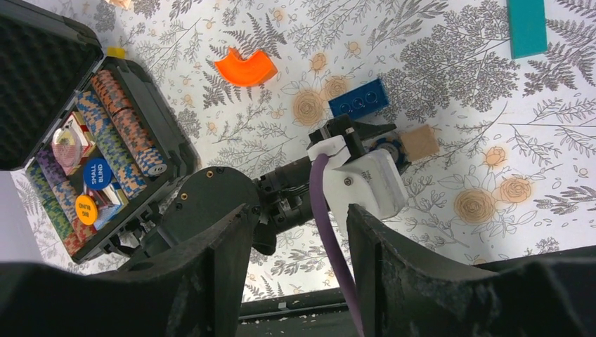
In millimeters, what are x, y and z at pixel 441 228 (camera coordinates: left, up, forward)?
(-159, -64, 342)

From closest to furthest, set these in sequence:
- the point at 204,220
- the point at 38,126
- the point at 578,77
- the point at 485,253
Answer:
1. the point at 204,220
2. the point at 578,77
3. the point at 485,253
4. the point at 38,126

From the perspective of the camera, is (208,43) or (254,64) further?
(208,43)

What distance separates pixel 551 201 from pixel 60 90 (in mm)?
669

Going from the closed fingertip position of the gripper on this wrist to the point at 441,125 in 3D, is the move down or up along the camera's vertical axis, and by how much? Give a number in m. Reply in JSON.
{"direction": "up", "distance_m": 0.069}

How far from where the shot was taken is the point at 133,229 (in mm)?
493

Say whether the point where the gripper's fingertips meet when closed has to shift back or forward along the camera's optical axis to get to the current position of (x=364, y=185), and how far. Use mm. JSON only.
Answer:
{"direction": "forward", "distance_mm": 33}

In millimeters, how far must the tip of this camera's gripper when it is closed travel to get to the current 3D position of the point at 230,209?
65

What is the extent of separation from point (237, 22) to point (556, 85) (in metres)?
0.365

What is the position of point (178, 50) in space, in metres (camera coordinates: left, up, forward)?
(0.181, 0.181, 0.448)

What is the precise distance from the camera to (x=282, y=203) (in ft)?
0.854

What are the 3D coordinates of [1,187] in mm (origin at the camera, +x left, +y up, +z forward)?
(701, -37, 704)

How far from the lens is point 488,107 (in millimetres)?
306

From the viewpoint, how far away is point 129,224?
48.0cm

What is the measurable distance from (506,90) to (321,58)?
199 mm

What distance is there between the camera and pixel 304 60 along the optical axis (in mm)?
375

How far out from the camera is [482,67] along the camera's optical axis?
30.3cm

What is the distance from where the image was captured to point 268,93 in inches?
15.78

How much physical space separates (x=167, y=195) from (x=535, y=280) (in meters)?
0.499

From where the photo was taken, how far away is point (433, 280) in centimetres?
5.3

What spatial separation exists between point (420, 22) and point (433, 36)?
0.80 inches

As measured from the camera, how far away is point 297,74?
38.2 cm

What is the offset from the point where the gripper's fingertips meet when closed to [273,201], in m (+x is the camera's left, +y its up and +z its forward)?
(0.023, -0.006, 0.109)

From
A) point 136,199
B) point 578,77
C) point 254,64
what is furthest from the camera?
point 136,199

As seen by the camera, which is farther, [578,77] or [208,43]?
[208,43]

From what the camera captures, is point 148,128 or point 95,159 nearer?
point 148,128
